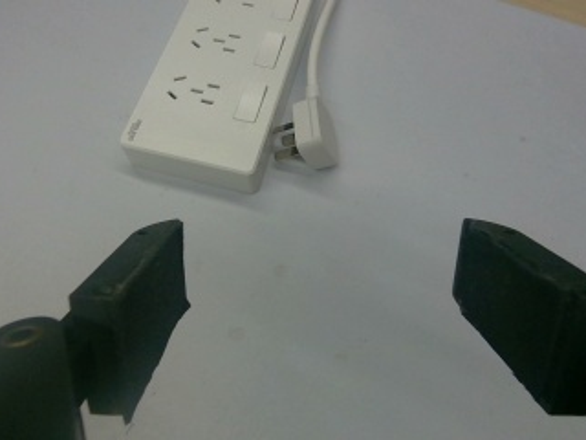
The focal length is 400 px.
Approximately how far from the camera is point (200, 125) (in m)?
0.241

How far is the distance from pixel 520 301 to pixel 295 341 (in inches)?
6.08

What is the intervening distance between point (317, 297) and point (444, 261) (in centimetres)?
7.8

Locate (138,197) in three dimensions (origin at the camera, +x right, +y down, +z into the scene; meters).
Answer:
(-0.098, -0.014, 0.249)

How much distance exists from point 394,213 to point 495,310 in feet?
0.541

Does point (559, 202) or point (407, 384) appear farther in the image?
point (559, 202)

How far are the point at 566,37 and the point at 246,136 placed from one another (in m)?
0.257

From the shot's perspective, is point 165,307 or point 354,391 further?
point 354,391

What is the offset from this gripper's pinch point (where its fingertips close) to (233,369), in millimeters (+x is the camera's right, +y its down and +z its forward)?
(-38, 73, 98)

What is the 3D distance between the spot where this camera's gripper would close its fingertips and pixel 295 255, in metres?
0.124

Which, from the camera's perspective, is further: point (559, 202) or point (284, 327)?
point (559, 202)

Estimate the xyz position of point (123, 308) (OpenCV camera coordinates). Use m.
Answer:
(-0.029, 0.015, 0.067)

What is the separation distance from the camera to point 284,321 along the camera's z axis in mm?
221

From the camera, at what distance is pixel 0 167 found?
256mm

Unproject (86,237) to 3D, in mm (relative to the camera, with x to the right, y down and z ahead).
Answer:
(-125, 11, 238)

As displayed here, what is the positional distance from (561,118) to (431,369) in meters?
0.195

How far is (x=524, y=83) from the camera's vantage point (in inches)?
11.24

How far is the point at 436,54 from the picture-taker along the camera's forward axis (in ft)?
0.971

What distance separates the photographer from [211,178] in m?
0.243

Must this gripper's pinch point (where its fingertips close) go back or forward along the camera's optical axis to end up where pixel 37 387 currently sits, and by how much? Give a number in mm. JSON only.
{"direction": "back", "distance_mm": 60}

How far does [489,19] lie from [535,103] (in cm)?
8.2

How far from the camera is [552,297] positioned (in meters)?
0.070

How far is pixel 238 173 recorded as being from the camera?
9.08 inches

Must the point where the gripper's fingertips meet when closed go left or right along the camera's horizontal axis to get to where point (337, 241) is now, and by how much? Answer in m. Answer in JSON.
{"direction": "right", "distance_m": 0.021}

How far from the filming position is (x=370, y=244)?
0.239 metres

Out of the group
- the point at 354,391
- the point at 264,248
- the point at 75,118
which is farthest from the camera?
the point at 75,118

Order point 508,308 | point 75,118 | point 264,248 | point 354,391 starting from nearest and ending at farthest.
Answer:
point 508,308 < point 354,391 < point 264,248 < point 75,118
